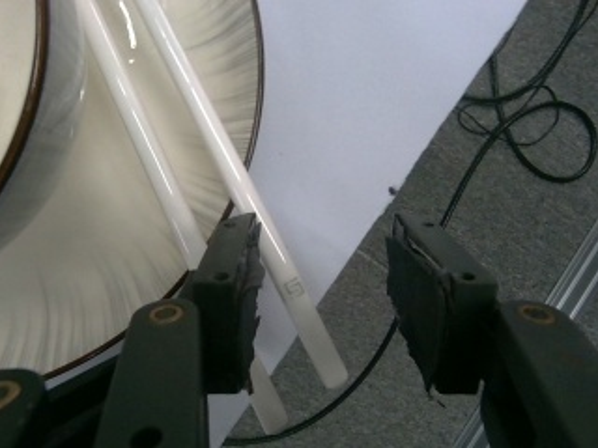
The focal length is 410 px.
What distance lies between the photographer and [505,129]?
93.1 cm

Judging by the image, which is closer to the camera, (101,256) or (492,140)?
(101,256)

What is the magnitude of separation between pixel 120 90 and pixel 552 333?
12.7cm

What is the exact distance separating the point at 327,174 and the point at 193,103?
0.181ft

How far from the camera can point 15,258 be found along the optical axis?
0.411 ft

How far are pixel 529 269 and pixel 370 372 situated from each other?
0.44 metres

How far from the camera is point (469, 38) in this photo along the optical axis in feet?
0.53

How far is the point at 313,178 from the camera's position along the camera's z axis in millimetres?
151

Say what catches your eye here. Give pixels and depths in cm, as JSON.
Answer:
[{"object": "plate", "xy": [81, 308], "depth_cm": 12.2}]

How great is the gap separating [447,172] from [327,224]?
83.0cm

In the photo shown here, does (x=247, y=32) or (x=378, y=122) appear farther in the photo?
(x=378, y=122)

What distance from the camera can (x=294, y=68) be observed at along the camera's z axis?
5.84 inches

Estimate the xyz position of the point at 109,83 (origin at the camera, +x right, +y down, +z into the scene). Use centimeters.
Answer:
(-5.9, -4.4, 12.5)

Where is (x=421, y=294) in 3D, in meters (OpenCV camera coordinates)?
(0.025, 0.014, 0.084)

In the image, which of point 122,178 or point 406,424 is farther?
point 406,424

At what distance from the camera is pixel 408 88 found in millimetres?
157

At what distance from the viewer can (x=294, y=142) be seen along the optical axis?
150 millimetres

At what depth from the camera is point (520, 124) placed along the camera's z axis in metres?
0.94
